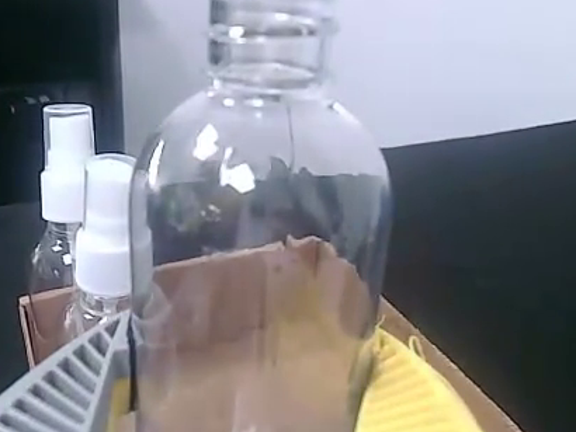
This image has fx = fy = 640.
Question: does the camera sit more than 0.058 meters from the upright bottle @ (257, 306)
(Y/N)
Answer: Y

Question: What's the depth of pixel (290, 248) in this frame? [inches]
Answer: 3.8 inches

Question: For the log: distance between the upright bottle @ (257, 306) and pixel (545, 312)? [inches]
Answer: 14.2 inches

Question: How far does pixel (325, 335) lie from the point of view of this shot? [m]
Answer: 0.105 meters

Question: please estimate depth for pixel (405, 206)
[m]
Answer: 0.533 meters

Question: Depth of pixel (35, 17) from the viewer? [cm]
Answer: 146.4 centimeters

